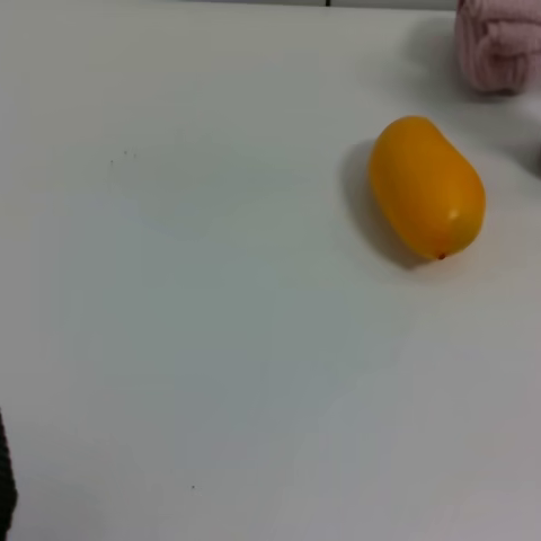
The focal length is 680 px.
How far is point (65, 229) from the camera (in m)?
0.48
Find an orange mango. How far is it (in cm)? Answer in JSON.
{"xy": [427, 186], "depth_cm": 43.6}
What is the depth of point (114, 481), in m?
0.37
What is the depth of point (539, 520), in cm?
36.5
